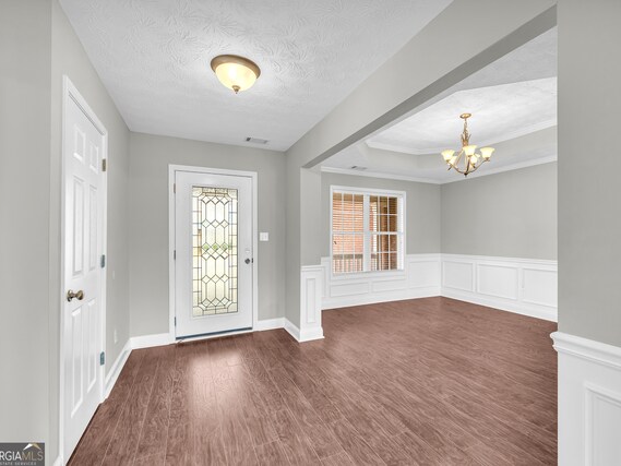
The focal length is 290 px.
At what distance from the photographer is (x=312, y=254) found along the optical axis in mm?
3903

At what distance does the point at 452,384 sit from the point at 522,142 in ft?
11.8

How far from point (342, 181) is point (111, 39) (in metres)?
4.03

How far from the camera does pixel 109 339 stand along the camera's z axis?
2714 millimetres

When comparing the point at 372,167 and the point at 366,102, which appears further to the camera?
the point at 372,167

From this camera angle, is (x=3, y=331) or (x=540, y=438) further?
(x=540, y=438)

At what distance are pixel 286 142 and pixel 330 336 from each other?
2693 mm

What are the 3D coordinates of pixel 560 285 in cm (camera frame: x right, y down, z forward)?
(98, 20, 109)

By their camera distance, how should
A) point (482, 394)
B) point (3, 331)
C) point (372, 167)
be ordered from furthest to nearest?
point (372, 167) → point (482, 394) → point (3, 331)

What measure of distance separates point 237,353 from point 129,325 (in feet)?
4.31

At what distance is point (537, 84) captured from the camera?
2805 millimetres

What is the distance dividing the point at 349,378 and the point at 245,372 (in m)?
1.04

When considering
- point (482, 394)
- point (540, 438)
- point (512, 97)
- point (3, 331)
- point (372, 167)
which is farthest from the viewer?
point (372, 167)

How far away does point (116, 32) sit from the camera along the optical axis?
1890mm

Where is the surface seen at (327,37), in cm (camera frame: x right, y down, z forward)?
(12, -127, 188)

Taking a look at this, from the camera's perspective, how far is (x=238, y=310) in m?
4.05

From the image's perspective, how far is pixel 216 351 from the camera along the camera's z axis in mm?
3474

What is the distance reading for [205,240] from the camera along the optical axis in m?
3.89

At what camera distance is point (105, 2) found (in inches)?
65.4

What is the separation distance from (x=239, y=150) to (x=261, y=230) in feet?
3.80

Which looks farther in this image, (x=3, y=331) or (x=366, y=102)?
(x=366, y=102)

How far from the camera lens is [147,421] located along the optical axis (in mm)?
2196

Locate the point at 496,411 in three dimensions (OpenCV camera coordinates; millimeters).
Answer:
(1429, 1372, 2160)
